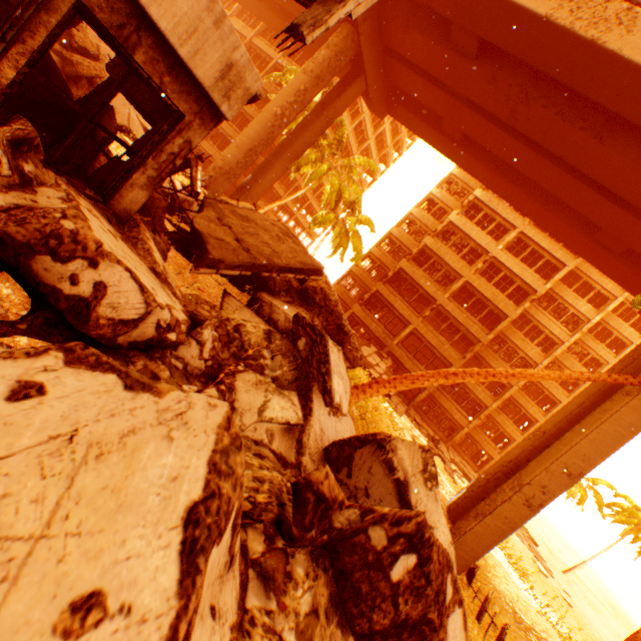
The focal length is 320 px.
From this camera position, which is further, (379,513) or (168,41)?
(168,41)

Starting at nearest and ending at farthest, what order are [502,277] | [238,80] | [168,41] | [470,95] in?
1. [168,41]
2. [238,80]
3. [470,95]
4. [502,277]

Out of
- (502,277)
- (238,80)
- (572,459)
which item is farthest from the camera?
(502,277)

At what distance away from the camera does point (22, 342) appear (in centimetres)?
243

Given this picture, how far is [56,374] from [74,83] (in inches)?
591

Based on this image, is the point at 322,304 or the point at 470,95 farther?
the point at 470,95

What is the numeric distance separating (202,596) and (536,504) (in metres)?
16.2

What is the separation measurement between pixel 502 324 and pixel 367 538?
28647 millimetres

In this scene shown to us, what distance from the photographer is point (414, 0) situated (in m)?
16.3

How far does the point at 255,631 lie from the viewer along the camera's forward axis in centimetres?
148

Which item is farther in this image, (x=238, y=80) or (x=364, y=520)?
(x=238, y=80)

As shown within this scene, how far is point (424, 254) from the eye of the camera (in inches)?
1268

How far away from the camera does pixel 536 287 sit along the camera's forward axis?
2625 cm

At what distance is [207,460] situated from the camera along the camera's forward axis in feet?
4.68

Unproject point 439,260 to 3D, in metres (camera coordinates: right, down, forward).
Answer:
(10.74, -5.40, 29.02)

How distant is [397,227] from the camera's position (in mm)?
35750

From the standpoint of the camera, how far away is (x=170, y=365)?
3.44 meters

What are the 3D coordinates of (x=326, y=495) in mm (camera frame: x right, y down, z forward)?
(33, 1054, 1934)

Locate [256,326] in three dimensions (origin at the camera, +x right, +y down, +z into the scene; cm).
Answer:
(-103, 9, 521)

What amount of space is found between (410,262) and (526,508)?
21146mm

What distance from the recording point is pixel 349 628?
1974mm

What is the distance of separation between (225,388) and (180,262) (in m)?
3.63

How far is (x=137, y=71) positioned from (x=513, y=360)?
113ft
